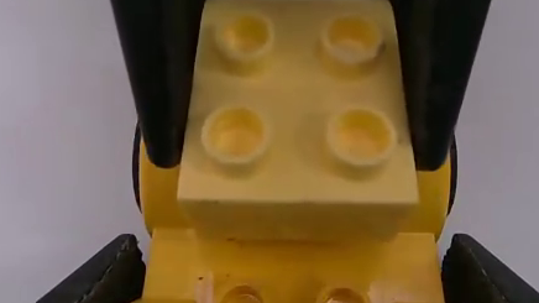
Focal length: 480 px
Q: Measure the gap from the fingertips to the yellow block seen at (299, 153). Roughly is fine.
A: The yellow block seen at (299, 153) is 4cm away.
